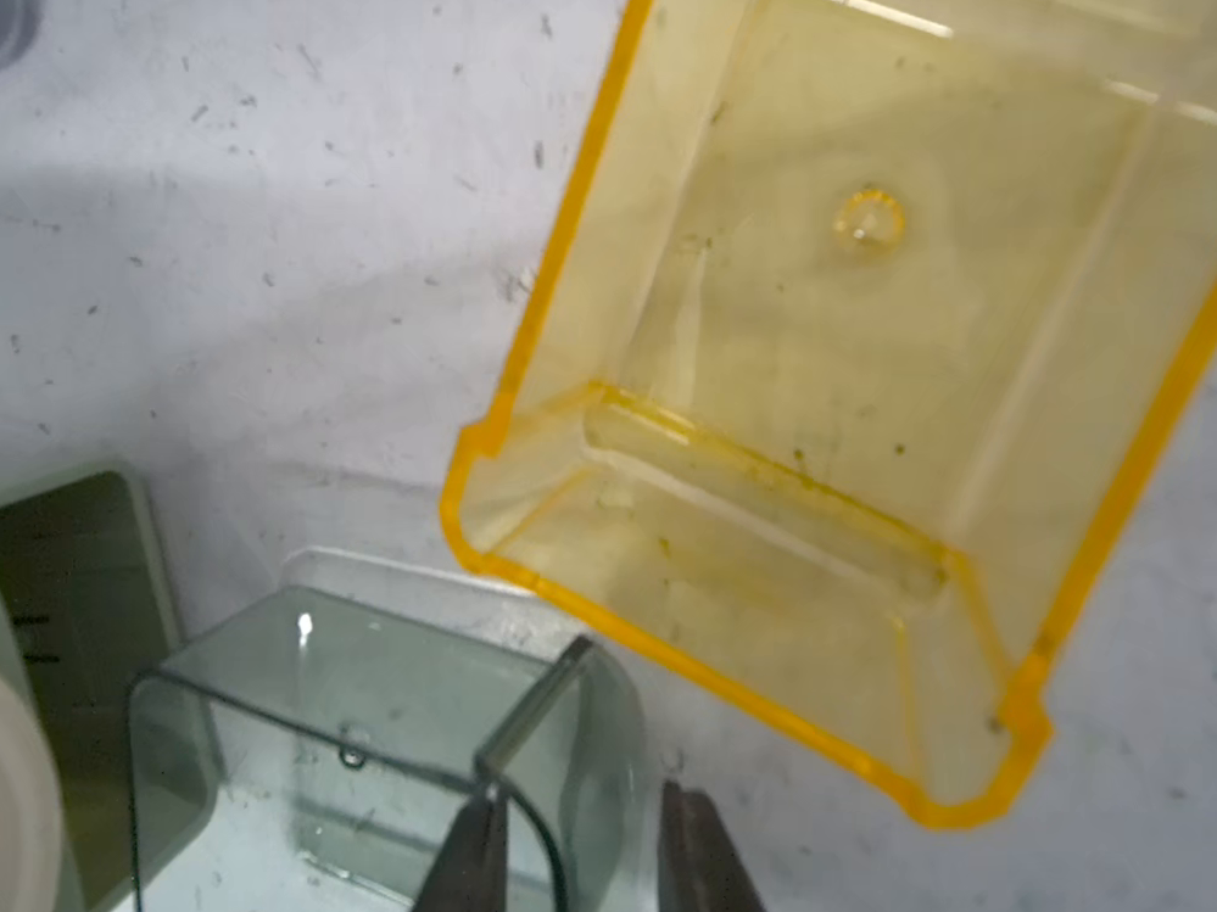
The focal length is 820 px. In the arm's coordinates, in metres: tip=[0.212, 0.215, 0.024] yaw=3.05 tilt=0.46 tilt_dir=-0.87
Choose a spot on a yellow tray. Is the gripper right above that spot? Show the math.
Yellow tray: at (978, 87)
Spot straight below the gripper: (589, 841)
Error right in the image: about 0.036 m
Error up in the image: about 0.079 m
Image right, in the arm's axes = (cos(yaw), sin(yaw)) = (cos(3.05), sin(3.05)) = (-0.996, 0.091)
Image up, in the arm's axes = (-sin(yaw), cos(yaw)) = (-0.091, -0.996)
Move = error right * image right + error up * image up = 0.036 * (-0.996, 0.091) + 0.079 * (-0.091, -0.996) = (-0.043, -0.075) m
Target = tip + move = (0.212, 0.215) + (-0.043, -0.075) = (0.169, 0.140) m
Distance to move = sqrt((-0.043)^2 + (-0.075)^2) = 0.086 m
Lined up (within 0.02 m)? 0.086 >= 0.02, so no
